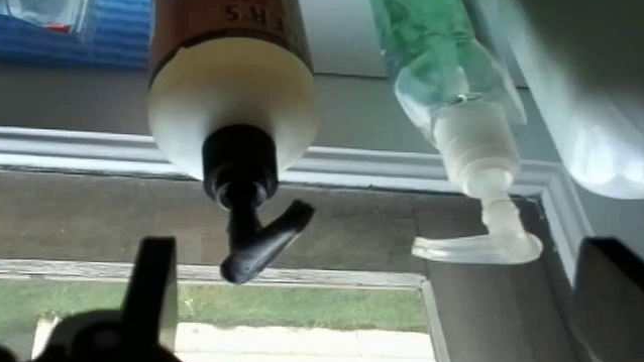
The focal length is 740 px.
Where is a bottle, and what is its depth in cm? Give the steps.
Pixel: (455, 91)
Opposite edges: (397, 98), (509, 79)
Size in the image = √((509 - 397)² + (98 - 79)²) = 114 px
Actual size ≈ 4.3 cm
Depth = focal length · actual size / size in the image = 740 · 4.3 / 114 = 27.9 cm
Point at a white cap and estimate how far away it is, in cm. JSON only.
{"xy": [472, 131], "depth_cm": 28.2}
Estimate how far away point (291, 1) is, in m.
0.303
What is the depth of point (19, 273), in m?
0.466
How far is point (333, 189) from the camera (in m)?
0.404
